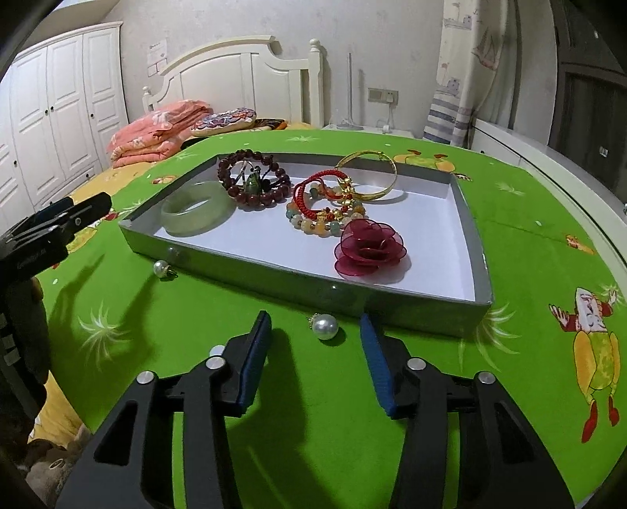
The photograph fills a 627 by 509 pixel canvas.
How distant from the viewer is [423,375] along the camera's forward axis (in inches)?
2.68

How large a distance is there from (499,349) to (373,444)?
0.09m

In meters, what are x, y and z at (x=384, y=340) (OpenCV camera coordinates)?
(0.028, 0.033, 0.091)

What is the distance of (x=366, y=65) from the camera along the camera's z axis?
102.1 cm

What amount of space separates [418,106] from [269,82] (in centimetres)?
90.4

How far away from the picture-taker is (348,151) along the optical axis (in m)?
0.36

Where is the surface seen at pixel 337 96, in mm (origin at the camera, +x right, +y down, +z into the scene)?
(132, -950, 1190)

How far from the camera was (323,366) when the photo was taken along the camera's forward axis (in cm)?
11.2

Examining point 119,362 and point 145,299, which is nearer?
point 119,362

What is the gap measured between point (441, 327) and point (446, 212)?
13.8 cm

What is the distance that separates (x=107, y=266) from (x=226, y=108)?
1617 mm

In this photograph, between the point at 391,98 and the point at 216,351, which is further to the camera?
the point at 391,98

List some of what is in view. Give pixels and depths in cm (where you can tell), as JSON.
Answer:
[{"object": "shallow grey tray", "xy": [274, 276], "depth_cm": 12.7}, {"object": "gold bangle", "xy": [368, 175]}, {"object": "pearl earring", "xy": [326, 328], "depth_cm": 11.8}, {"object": "pale jade bangle", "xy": [196, 210]}, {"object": "burgundy fabric rose", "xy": [368, 246], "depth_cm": 14.7}, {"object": "dark red bead bracelet", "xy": [255, 184]}]

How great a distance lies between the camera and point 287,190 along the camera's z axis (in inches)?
9.28

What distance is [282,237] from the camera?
188mm

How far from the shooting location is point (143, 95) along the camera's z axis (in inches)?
52.98

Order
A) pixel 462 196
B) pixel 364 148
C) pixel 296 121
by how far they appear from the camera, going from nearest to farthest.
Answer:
pixel 462 196 → pixel 364 148 → pixel 296 121

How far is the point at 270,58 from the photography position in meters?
1.07
